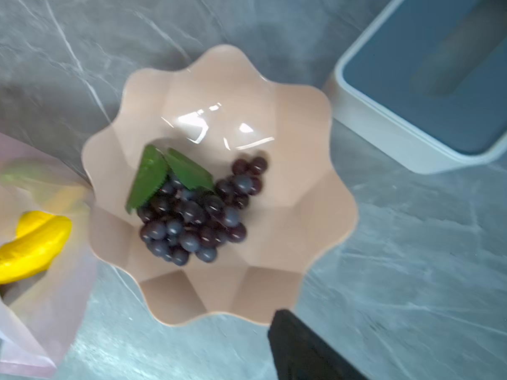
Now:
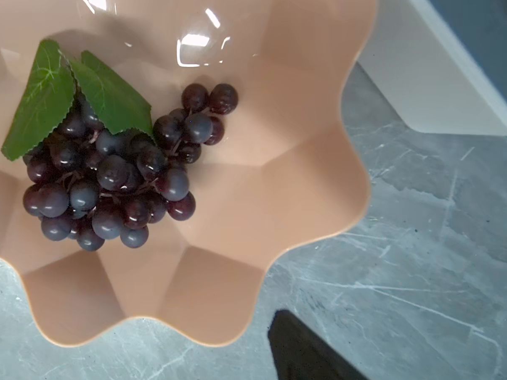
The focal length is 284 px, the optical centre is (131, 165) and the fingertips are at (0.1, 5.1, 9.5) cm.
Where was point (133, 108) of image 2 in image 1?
[200, 176]
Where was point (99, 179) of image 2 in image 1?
[183, 216]
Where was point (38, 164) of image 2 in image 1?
[146, 212]
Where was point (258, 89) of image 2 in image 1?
[280, 158]
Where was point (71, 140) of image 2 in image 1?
[165, 196]
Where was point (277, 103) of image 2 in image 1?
[293, 164]
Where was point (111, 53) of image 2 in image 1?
[184, 147]
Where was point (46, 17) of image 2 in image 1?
[147, 133]
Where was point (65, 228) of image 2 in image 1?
[164, 247]
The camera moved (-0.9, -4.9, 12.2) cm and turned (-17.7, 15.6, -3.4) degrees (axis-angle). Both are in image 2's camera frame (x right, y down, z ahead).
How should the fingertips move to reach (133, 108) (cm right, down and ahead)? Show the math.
Same point in image 1: (200, 176)
Lens distortion: small, but non-square pixels can throw off triangulation
Depth by eye ~ 17.4 cm
Right of the camera ~ 0.2 cm
Down from the camera ~ -3.3 cm
Offset = (right, down, depth) - fingertips = (0.2, -3.3, 17.4) - (0.1, 5.1, 9.5) = (0.1, -8.4, 7.9) cm
Between the fingers? no
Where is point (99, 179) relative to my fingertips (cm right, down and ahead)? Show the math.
Same point in image 1: (183, 216)
Lens distortion: small, but non-square pixels can throw off triangulation
Depth by eye ~ 15.6 cm
Right of the camera = (x - centre x) * depth / focal length = (99 - 131) * 15.6 / 284 = -1.8 cm
Down from the camera = (y - centre y) * depth / focal length = (179 - 165) * 15.6 / 284 = 0.8 cm
Offset = (right, down, depth) - fingertips = (-1.8, 0.8, 15.6) - (0.1, 5.1, 9.5) = (-1.9, -4.3, 6.1) cm
Between the fingers? no
